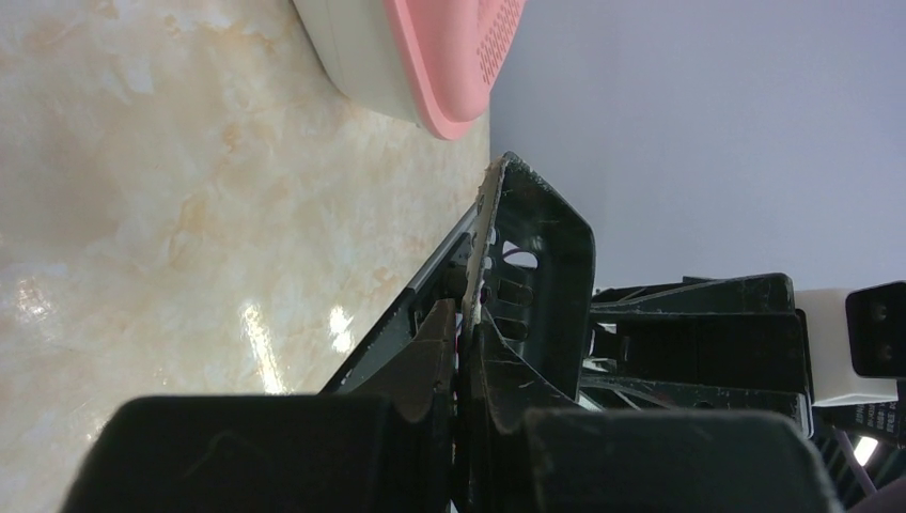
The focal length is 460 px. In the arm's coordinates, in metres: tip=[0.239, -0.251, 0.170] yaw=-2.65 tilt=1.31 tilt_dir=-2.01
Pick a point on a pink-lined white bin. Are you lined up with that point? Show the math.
Pink-lined white bin: pixel (410, 52)
Spot straight below the gripper: (114, 271)
Offset right in the picture ≈ 0.115 m
Offset up in the picture ≈ 0.100 m
Picture right, in the arm's axes = (cos(yaw), sin(yaw)) = (cos(-2.65), sin(-2.65)) = (-0.882, -0.472)
Picture up, in the arm's axes = (-sin(yaw), cos(yaw)) = (0.472, -0.882)
Move = offset right × picture right + offset up × picture up = 0.115 × (-0.882, -0.472) + 0.100 × (0.472, -0.882) = (-0.054, -0.142) m
New position = tip + move = (0.239, -0.251) + (-0.054, -0.142) = (0.185, -0.393) m
Length of the move = √((-0.054)² + (-0.142)²) = 0.152 m
Lined up (within 0.02 m)? 0.152 ≥ 0.02, so no
